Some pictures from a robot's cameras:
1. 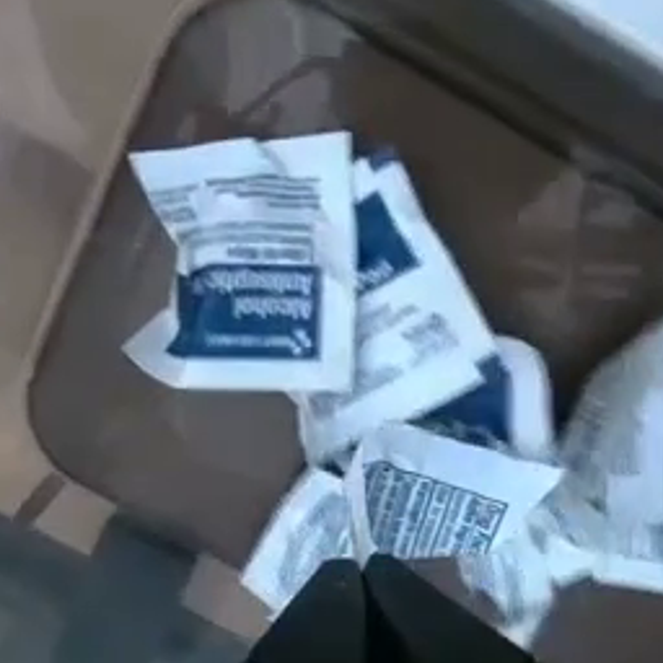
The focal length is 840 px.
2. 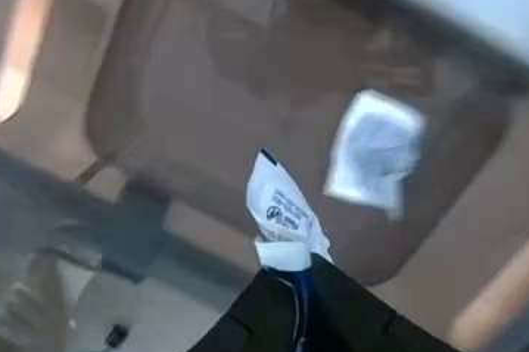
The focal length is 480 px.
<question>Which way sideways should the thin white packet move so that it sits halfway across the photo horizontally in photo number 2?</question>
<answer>Left</answer>
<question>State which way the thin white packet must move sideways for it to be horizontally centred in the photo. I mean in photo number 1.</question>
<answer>Left</answer>
